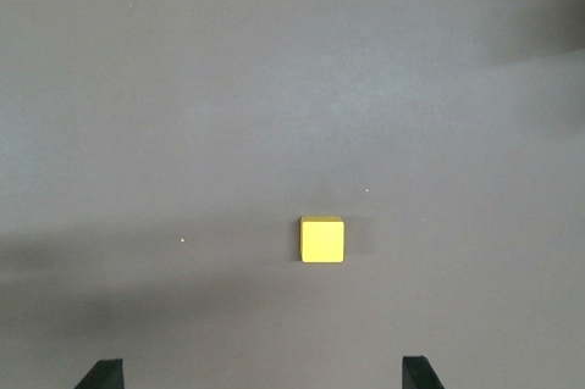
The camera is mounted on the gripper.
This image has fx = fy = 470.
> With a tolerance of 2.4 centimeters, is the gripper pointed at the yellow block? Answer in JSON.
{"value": false}
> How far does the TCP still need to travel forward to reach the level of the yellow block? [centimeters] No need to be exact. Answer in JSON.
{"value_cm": 41}
